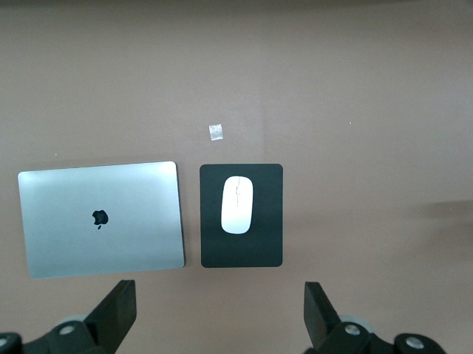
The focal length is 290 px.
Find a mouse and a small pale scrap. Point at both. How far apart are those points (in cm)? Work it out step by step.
Mouse: at (237, 195), depth ≈ 54.7 cm
Small pale scrap: at (216, 130), depth ≈ 55.8 cm
Gap in the image plane ≈ 13.3 cm
Depth gap = 55.8 - 54.7 = 1.1 cm
Straight-line distance = √(gap in the image plane² + depth gap²) = √(13.3² + 1.1²) = 13.3 cm
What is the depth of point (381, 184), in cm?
57.2
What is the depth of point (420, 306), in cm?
58.8
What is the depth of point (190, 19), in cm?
54.4
